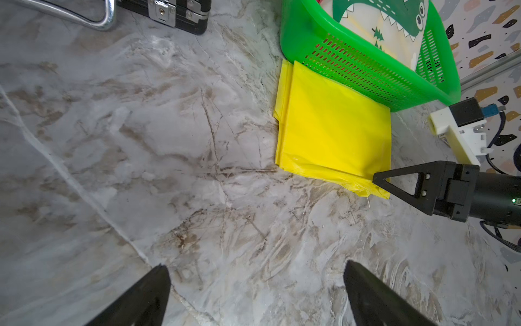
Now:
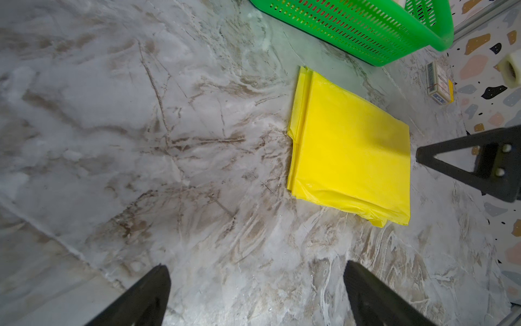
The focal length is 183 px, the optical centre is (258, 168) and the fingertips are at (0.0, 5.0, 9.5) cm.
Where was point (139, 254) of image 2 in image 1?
[189, 263]
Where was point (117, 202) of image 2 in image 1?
[176, 216]
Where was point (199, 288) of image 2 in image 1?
[233, 300]
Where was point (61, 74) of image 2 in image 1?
[146, 113]
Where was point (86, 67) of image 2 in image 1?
[163, 108]
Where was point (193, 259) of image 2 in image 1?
[231, 273]
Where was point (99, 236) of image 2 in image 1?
[161, 244]
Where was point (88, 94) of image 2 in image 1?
[163, 129]
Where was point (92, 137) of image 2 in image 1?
[163, 162]
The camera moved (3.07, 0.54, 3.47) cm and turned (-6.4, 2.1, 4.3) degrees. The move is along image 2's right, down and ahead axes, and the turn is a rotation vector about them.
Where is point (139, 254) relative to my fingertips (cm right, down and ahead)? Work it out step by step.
Match in image 1: (189, 263)
Lens distortion: small
With the camera's turn undone = (189, 263) rotated by (6.4, -2.1, -4.3) degrees = (191, 244)
Parallax in x = 191 − 139 = 52 px
Pixels from centre = 191 − 258 = -67 px
Depth = (focal length × move right − pixels from centre × move ahead) / parallax = (183 × 3.07 − (-67) × 3.47) / 52 = (561.81 − (-232.49)) / 52 = 794.3 / 52 = 15.3 cm
Right of the camera ≈ -9.9 cm
Down from the camera ≈ 6.7 cm
From the fingertips = (right, down, depth) − fingertips = (-9.9, 6.7, 15.3) − (0.0, 5.0, 9.5) = (-9.9, 1.7, 5.8) cm
Between the fingers? no
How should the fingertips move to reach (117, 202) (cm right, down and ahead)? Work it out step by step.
Match in image 1: (176, 216)
Lens distortion: small
With the camera's turn undone = (176, 216) rotated by (6.4, -2.1, -4.3) degrees = (173, 201)
Parallax in x = 173 − 117 = 56 px
Pixels from centre = 173 − 258 = -85 px
Depth = (focal length × move right − pixels from centre × move ahead) / parallax = (183 × 3.07 − (-85) × 3.47) / 56 = (561.81 − (-294.95)) / 56 = 856.76 / 56 = 15.3 cm
Right of the camera ≈ -11.7 cm
Down from the camera ≈ 2.7 cm
From the fingertips = (right, down, depth) − fingertips = (-11.7, 2.7, 15.3) − (0.0, 5.0, 9.5) = (-11.7, -2.3, 5.8) cm
Between the fingers? no
